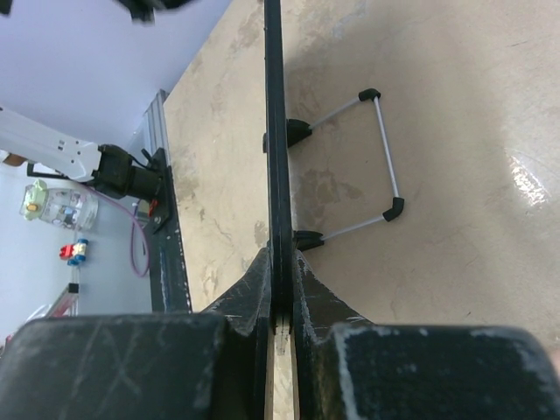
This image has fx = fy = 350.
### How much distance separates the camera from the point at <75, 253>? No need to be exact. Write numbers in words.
Ninety-five centimetres.

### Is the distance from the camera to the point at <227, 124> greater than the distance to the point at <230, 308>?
Yes.

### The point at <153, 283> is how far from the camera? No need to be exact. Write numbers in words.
Sixty-five centimetres.

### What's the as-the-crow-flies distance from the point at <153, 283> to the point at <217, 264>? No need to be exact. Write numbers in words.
Twenty centimetres.

